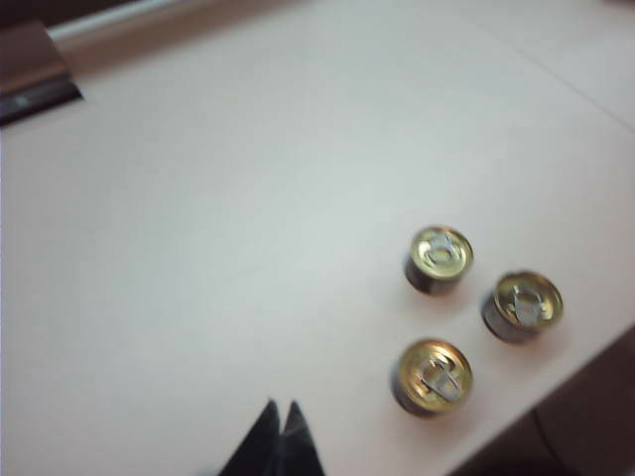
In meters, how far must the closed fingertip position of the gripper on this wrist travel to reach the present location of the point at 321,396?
0.282

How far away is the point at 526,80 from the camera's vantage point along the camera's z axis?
23.01 inches

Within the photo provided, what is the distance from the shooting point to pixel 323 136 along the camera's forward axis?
527 mm

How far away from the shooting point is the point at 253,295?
1.353 feet

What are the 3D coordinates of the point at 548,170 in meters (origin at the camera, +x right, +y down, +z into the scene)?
(0.245, -0.076, 0.499)

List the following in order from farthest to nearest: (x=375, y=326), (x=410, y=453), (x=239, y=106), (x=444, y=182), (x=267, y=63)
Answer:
(x=267, y=63) → (x=239, y=106) → (x=444, y=182) → (x=375, y=326) → (x=410, y=453)

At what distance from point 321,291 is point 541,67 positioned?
1.440 ft

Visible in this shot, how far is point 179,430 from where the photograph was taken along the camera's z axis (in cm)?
34.8

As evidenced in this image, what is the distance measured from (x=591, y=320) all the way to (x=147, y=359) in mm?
386

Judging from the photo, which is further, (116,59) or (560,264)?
(116,59)

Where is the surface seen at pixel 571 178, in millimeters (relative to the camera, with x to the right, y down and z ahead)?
(267, -65, 491)

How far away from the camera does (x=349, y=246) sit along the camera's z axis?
17.41 inches

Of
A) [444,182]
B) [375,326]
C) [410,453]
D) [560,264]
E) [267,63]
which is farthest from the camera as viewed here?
[267,63]

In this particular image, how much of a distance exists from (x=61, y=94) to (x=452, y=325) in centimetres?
54.1

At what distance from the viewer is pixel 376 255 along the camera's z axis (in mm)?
437

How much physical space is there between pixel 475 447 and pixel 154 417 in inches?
9.76

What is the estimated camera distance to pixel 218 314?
0.401m

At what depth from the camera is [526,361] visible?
1.245 ft

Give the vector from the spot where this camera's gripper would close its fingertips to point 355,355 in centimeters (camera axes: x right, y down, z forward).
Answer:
(3.4, 6.1, 28.6)

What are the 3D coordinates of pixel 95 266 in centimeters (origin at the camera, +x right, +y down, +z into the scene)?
(-21.8, 2.6, 42.9)

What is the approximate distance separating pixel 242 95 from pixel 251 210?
0.602 feet

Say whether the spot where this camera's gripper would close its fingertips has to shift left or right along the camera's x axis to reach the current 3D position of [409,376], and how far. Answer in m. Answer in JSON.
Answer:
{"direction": "right", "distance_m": 0.071}

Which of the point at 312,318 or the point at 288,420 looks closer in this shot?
the point at 288,420

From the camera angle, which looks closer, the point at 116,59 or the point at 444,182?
the point at 444,182

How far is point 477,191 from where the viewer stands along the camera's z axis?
48.1 cm

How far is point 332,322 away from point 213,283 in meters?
0.117

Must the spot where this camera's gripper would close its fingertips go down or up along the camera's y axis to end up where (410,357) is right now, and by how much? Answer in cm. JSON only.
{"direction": "down", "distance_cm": 5.3}
